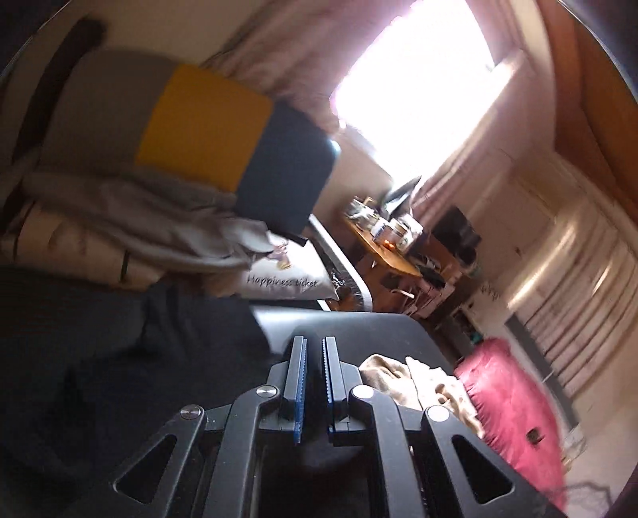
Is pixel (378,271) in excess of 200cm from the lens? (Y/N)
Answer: N
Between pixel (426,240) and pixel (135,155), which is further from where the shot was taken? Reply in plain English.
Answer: Pixel (426,240) is farther.
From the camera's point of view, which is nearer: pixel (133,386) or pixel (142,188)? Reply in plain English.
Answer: Pixel (133,386) is closest.
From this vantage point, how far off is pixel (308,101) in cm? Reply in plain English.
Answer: Estimated at 73.6cm.
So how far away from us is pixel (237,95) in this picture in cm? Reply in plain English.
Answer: Close to 60.0cm.
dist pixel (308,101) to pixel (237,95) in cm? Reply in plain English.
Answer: About 27.0cm, straight-line.
